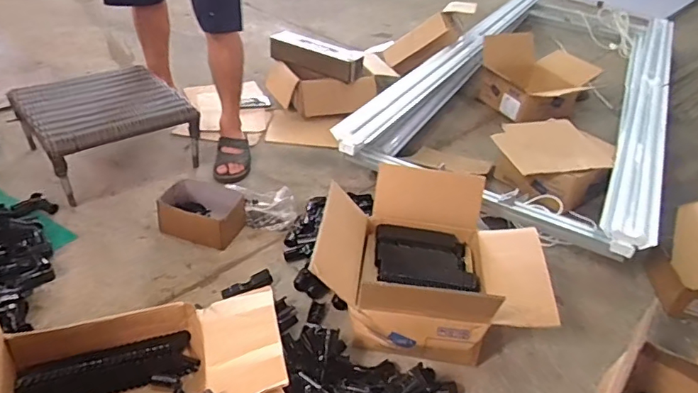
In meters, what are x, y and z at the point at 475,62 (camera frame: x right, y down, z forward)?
(0.511, -0.542, 2.041)

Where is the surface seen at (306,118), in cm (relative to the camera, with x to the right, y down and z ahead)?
(-16.0, -29.2, 188.7)

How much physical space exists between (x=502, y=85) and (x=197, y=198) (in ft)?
4.16

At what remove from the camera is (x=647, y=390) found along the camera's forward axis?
3.362ft

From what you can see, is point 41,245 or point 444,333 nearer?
point 444,333

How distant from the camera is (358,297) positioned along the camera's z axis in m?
1.03

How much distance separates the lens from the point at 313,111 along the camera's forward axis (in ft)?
6.13

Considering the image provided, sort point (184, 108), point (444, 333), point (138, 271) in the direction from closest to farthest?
point (444, 333) → point (138, 271) → point (184, 108)

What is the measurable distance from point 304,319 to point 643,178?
985 millimetres

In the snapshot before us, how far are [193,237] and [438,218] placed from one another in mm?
621

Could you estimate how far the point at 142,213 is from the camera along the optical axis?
1.37 metres

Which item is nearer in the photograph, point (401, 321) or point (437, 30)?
point (401, 321)

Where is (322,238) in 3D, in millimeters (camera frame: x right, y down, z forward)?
(-54, 86, 1034)

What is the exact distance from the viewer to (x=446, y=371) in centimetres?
105.8

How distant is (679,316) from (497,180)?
2.001 ft

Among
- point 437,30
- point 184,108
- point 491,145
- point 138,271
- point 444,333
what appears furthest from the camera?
point 437,30

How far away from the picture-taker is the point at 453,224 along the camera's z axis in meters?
1.25

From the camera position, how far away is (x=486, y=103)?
2.10m

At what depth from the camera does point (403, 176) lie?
1246 millimetres

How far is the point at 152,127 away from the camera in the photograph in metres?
1.43

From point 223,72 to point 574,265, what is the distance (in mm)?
1136

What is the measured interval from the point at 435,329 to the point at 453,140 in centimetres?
100.8
